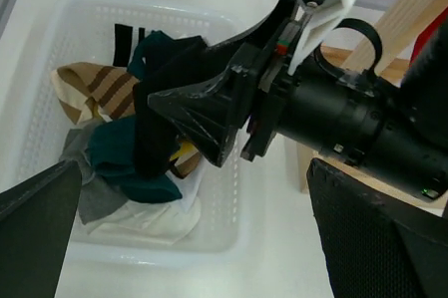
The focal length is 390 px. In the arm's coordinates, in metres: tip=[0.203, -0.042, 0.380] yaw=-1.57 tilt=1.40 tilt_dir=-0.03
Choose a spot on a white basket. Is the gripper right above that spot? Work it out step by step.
White basket: at (153, 250)
Where the gripper would land: (144, 287)
Error right in the image ≈ 0.002 m
Error up in the image ≈ 0.023 m
Image right, in the arm's axes = (cos(yaw), sin(yaw)) = (cos(-1.57), sin(-1.57)) = (0.001, -1.000)
Image up, in the arm's axes = (-sin(yaw), cos(yaw)) = (1.000, 0.001)
Move = error right * image right + error up * image up = 0.002 * (0.001, -1.000) + 0.023 * (1.000, 0.001) = (0.023, -0.002) m
Goal = tip + move = (0.203, -0.042) + (0.023, -0.002) = (0.226, -0.044) m
Distance to move = sqrt(0.023^2 + (-0.002)^2) = 0.023 m
Lined up (within 0.02 m)? 0.023 >= 0.02, so no
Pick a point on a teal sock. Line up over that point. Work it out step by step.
Teal sock: at (125, 163)
Where the gripper would land: (144, 287)
Error right in the image ≈ -0.034 m
Error up in the image ≈ 0.124 m
Image right, in the arm's axes = (cos(yaw), sin(yaw)) = (cos(-1.57), sin(-1.57)) = (0.001, -1.000)
Image up, in the arm's axes = (-sin(yaw), cos(yaw)) = (1.000, 0.001)
Move = error right * image right + error up * image up = -0.034 * (0.001, -1.000) + 0.124 * (1.000, 0.001) = (0.124, 0.034) m
Goal = tip + move = (0.203, -0.042) + (0.124, 0.034) = (0.327, -0.008) m
Distance to move = sqrt(0.124^2 + 0.034^2) = 0.129 m
Lined up before the move (within 0.02 m)? 0.129 >= 0.02, so no
